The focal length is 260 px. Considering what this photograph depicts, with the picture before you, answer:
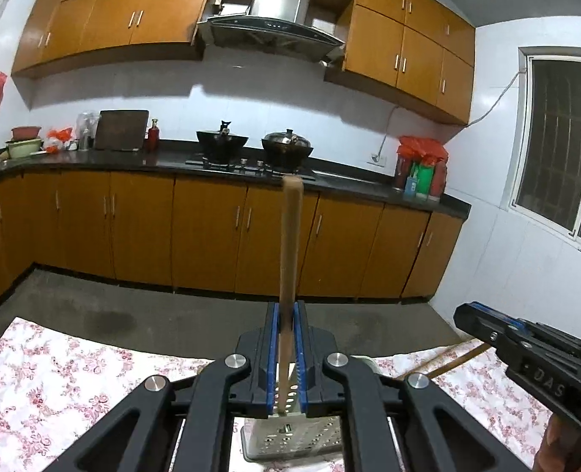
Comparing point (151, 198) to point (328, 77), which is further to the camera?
point (328, 77)

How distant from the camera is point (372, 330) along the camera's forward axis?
1.486 metres

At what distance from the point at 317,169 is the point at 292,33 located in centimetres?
99.6

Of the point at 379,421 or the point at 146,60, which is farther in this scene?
the point at 146,60

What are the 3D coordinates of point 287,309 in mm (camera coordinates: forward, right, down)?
(114, -1, 33)

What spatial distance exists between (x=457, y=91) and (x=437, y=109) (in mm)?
261

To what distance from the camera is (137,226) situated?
123.9cm

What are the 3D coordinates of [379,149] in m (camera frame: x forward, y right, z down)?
(1.907, 0.708, -0.689)

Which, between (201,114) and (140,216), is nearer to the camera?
(140,216)

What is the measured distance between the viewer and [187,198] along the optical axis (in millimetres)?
1243

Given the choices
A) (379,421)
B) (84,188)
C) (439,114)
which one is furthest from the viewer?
(439,114)

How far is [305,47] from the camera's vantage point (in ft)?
4.345

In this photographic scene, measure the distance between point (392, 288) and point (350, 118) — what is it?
128.1 centimetres

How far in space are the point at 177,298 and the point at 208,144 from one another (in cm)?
91.7

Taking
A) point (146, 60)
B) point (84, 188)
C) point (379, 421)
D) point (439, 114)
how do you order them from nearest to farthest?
point (379, 421)
point (84, 188)
point (146, 60)
point (439, 114)

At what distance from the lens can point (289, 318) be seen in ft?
0.380

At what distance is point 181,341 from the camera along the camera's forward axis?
3.691ft

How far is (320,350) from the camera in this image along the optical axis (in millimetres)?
90

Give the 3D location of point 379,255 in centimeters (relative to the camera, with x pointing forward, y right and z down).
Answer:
(158.8, 56.2, 11.8)

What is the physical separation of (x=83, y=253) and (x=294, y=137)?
4.780 feet

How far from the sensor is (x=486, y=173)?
142.7 centimetres

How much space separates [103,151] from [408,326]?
2.397 m

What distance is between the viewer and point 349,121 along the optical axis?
1788 millimetres
